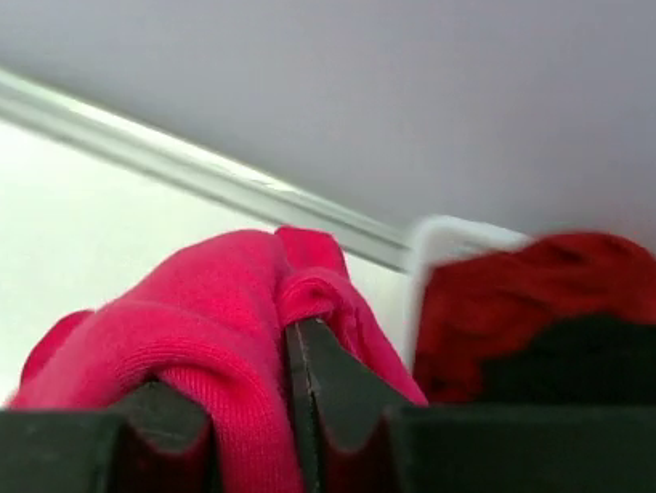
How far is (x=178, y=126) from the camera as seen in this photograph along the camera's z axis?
0.654 meters

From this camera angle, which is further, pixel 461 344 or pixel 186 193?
pixel 186 193

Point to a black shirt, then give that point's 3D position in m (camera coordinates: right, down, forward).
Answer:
(611,357), at (0.220, 0.086, 0.516)

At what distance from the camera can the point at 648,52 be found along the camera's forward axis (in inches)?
17.66

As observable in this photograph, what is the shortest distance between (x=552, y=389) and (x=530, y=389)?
1.8 centimetres

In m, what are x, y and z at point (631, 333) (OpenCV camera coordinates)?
(0.238, 0.068, 0.522)

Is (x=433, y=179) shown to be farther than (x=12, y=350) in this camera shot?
Yes

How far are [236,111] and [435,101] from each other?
19.4 centimetres

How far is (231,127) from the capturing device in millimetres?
634

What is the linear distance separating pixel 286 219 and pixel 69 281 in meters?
0.236

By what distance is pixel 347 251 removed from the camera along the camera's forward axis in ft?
2.290

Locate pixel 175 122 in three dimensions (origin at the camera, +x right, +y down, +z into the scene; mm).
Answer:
(-161, -130, 650)

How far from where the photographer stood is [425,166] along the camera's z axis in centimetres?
60.9

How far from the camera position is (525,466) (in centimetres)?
3.3

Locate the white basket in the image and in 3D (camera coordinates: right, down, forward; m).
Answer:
(435, 240), at (0.102, -0.007, 0.621)

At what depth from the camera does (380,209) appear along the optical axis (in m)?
0.691

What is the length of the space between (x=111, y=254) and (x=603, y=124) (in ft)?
1.513

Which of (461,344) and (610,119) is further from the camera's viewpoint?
(461,344)

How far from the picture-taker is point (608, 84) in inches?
18.84
